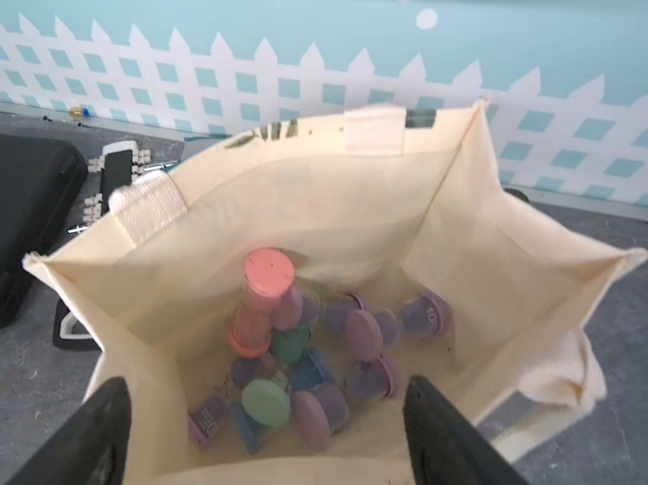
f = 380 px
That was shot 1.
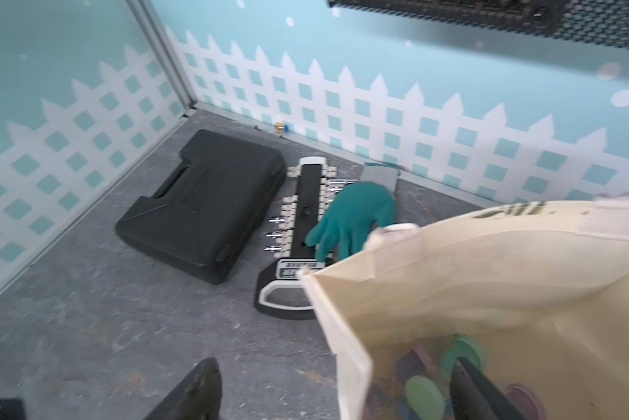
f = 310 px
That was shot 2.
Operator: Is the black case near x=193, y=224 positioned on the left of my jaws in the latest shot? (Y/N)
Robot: Y
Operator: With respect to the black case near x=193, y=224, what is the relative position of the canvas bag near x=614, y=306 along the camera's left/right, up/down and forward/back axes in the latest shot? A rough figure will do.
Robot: Right by 477 mm, down by 63 mm, back by 177 mm
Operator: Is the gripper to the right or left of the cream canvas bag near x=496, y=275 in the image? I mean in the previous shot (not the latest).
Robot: Left
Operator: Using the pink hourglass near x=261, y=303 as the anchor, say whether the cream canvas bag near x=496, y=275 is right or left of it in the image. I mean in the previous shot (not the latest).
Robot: Right
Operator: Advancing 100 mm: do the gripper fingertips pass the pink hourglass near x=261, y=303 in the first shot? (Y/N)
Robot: N
